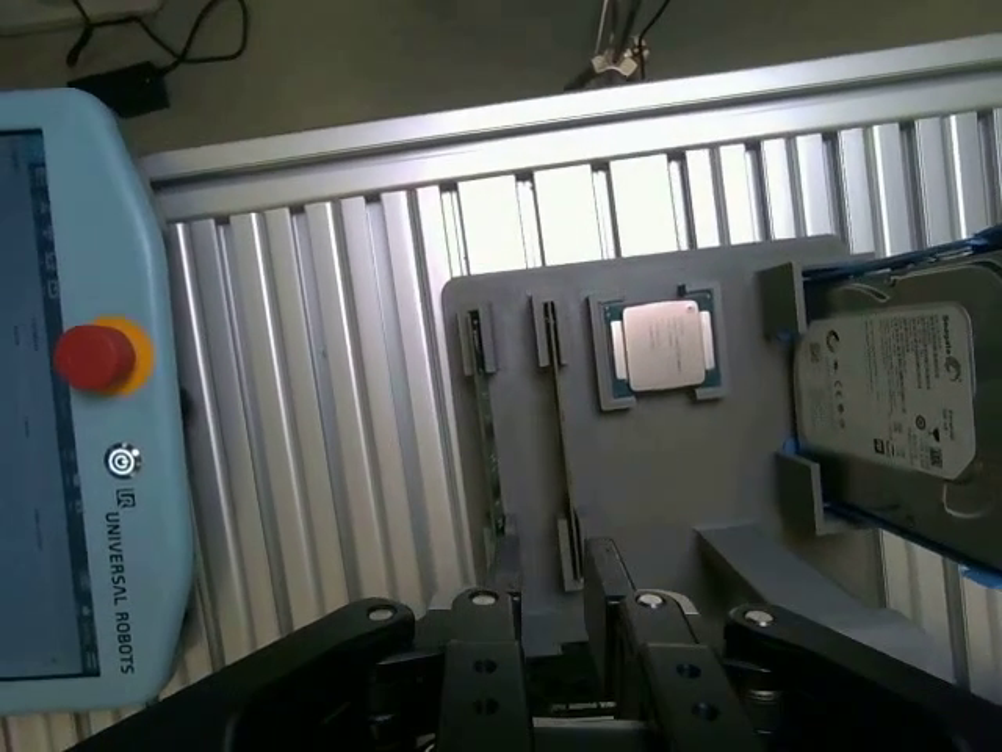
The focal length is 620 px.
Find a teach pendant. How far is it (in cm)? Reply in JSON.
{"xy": [79, 394], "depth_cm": 28.7}
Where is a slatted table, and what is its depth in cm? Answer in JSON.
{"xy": [315, 394], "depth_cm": 33.0}
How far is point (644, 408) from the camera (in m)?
0.317
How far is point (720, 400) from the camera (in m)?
0.316
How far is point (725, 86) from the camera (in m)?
0.317
